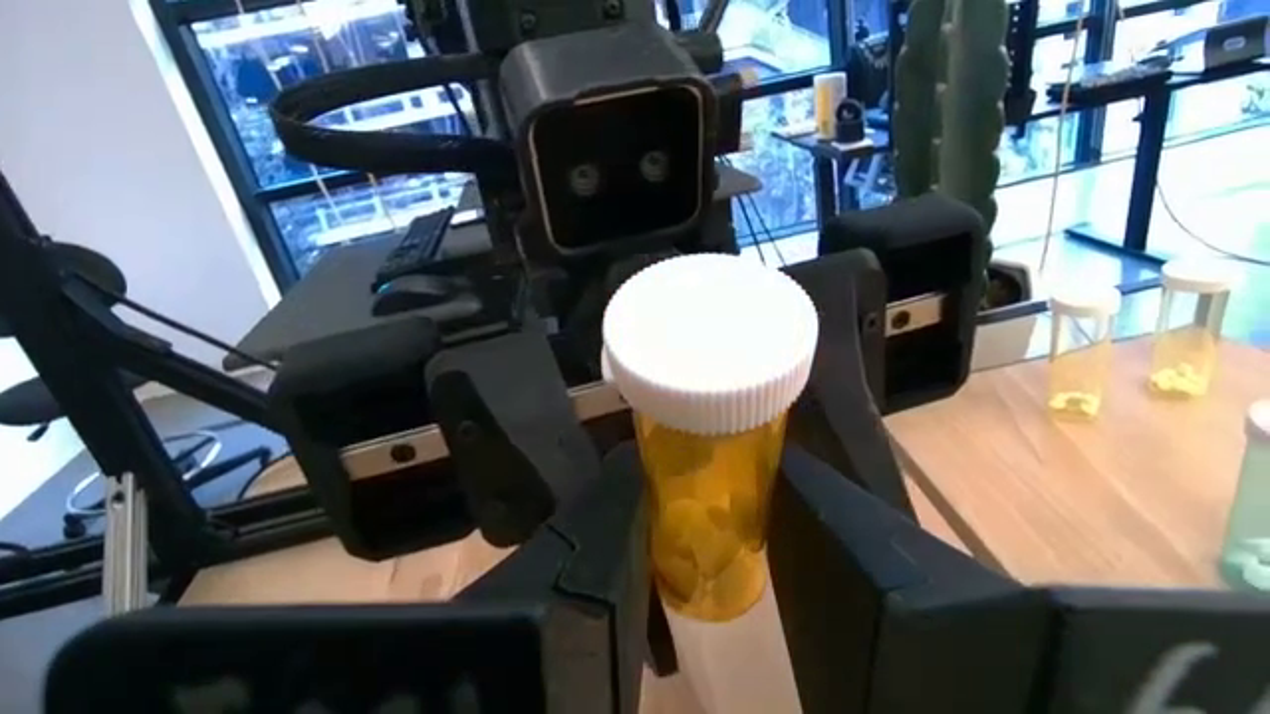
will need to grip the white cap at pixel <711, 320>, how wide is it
2.5 cm.
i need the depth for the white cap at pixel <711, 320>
7.9 cm.
